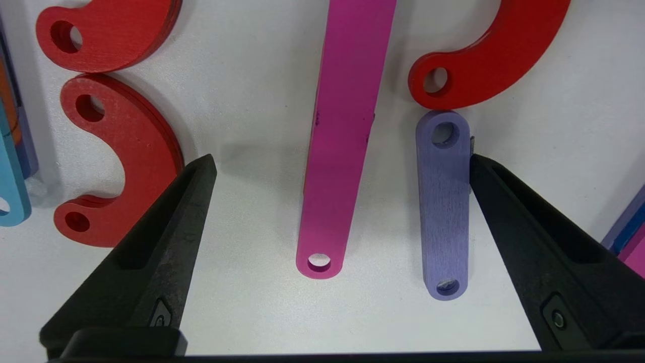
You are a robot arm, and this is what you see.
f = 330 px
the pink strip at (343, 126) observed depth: 11cm
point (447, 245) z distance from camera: 14cm
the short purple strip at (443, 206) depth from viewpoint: 13cm
